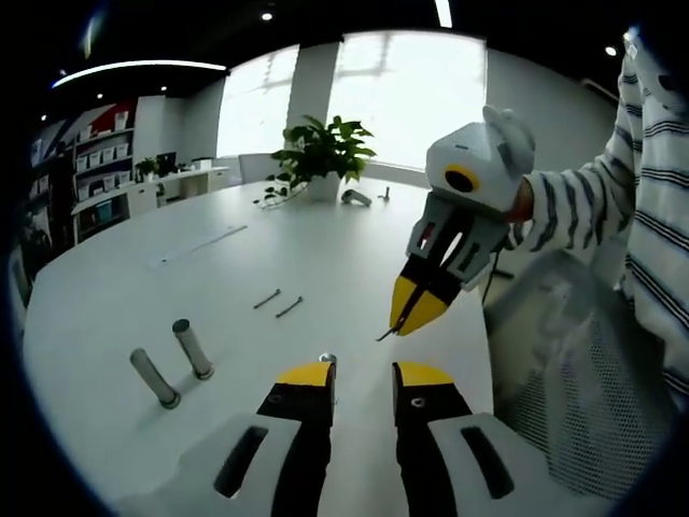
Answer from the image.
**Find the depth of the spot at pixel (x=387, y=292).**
1.2 ft

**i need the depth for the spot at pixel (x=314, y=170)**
2.6 ft

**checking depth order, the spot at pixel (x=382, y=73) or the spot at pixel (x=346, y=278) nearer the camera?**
the spot at pixel (x=346, y=278)

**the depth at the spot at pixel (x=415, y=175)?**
7.6 ft

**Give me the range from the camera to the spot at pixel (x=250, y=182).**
5.0 ft

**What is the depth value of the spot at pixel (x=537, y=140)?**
5.3 ft

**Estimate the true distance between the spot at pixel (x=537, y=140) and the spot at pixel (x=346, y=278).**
8.7 ft

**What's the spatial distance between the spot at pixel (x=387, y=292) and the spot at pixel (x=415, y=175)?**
7.5 ft

